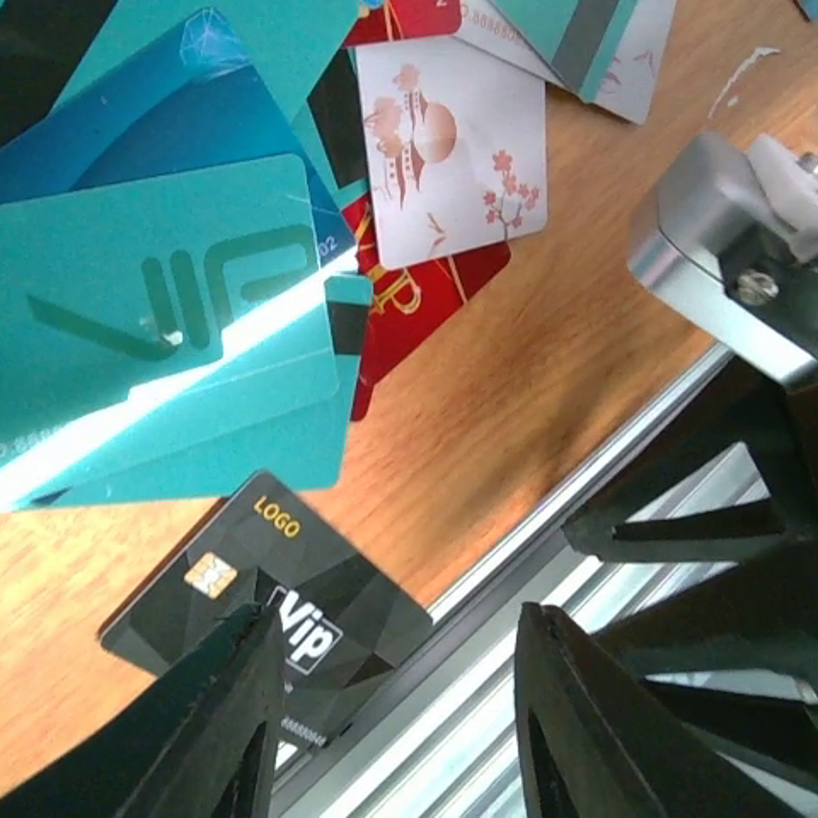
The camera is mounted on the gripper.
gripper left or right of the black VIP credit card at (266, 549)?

right

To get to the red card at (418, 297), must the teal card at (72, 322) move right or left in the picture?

right

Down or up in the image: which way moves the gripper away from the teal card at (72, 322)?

down

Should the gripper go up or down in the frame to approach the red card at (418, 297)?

up

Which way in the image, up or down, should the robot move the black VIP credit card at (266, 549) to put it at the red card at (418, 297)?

up

